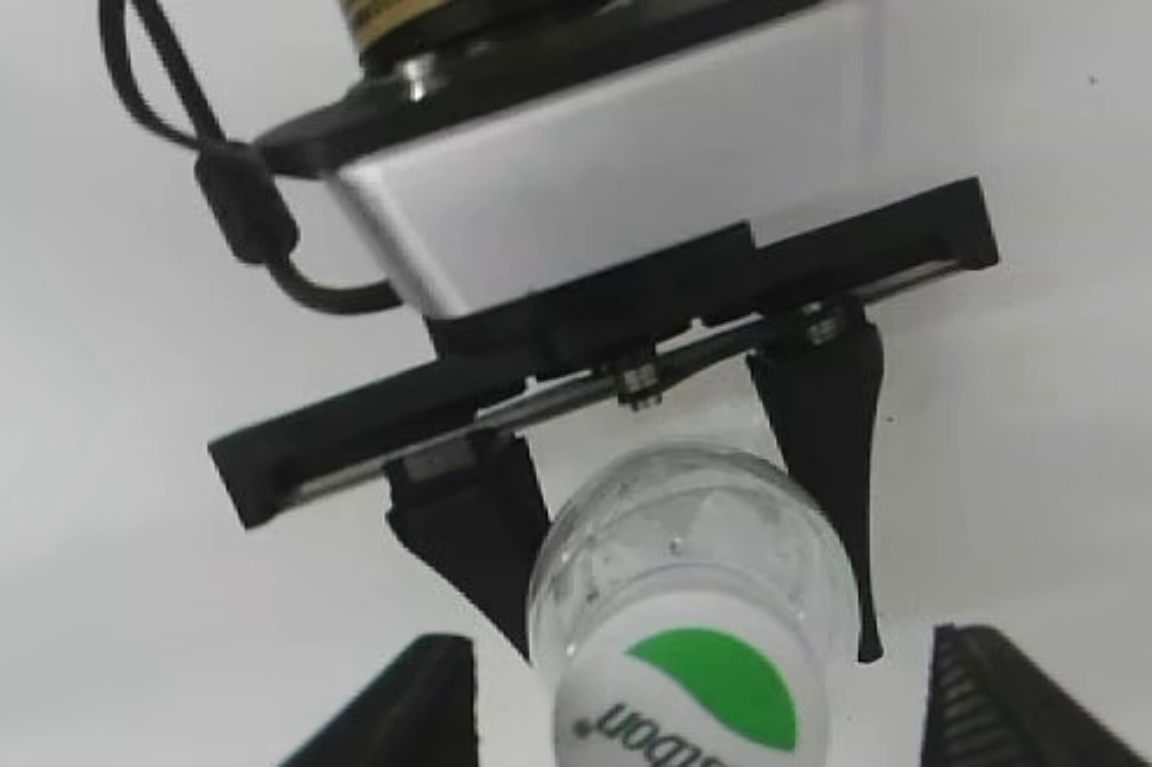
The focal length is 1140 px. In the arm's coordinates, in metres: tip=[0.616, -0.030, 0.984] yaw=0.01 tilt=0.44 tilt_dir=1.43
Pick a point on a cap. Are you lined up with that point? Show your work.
Cap: pixel (691, 742)
Going straight down, the gripper lands at: (701, 701)
Offset right in the picture ≈ -0.002 m
Offset up in the picture ≈ -0.005 m
Picture right, in the arm's axes = (cos(yaw), sin(yaw)) = (cos(0.01), sin(0.01)) = (1.000, 0.010)
Picture up, in the arm's axes = (-sin(yaw), cos(yaw)) = (-0.010, 1.000)
Move = offset right × picture right + offset up × picture up = -0.002 × (1.000, 0.010) + (-0.005) × (-0.010, 1.000) = (-0.002, -0.005) m
Goal = tip + move = (0.616, -0.030) + (-0.002, -0.005) = (0.614, -0.035) m
Distance to move = √((-0.002)² + (-0.005)²) = 0.005 m
Lined up (within 0.02 m)? 0.005 < 0.02, so yes
